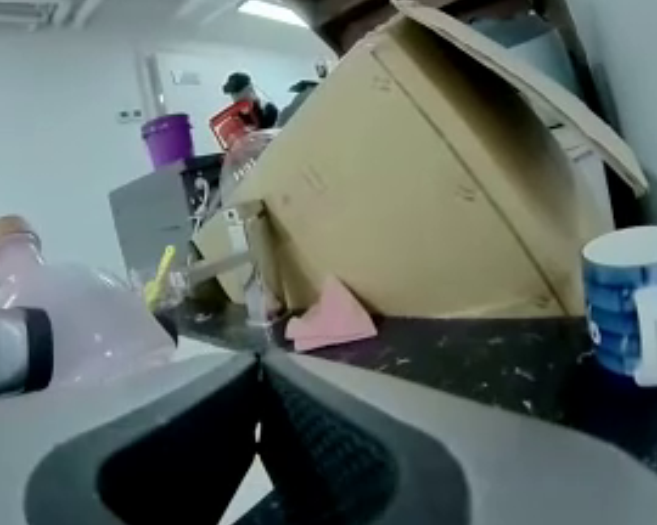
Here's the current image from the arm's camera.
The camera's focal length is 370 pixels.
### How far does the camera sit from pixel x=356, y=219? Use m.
Roughly 0.409 metres.

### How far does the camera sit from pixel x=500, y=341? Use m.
Roughly 0.339 metres.

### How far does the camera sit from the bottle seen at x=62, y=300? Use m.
Roughly 0.121 metres.

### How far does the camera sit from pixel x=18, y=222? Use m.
Roughly 0.142 metres.

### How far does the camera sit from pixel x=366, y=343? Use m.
Roughly 0.408 metres.

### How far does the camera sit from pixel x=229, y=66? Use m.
Roughly 2.954 metres.

